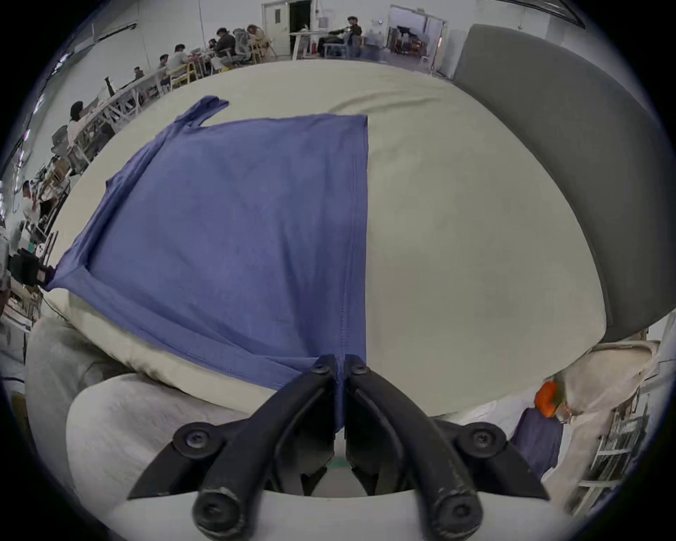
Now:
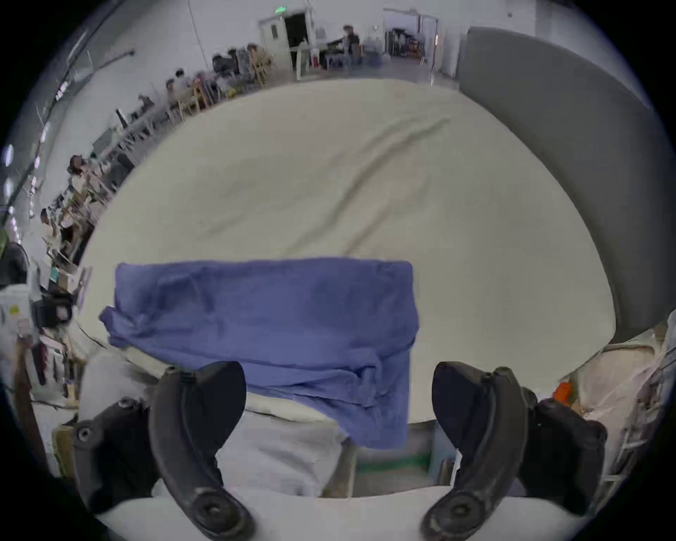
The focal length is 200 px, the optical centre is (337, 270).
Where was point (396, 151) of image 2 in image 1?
[376, 111]
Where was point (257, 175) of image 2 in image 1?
[223, 127]
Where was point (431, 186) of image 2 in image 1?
[410, 142]
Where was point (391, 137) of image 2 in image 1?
[372, 102]
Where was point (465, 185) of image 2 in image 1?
[450, 149]
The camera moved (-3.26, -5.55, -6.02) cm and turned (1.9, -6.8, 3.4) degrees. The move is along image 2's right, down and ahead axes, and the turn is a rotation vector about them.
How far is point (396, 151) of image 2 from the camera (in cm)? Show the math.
In image 1: (376, 111)
Lens distortion: too large to triangulate
Estimated depth ≈ 38.5 cm
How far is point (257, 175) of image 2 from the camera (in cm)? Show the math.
In image 1: (223, 127)
Lens distortion: too large to triangulate
Estimated depth ≈ 38.1 cm
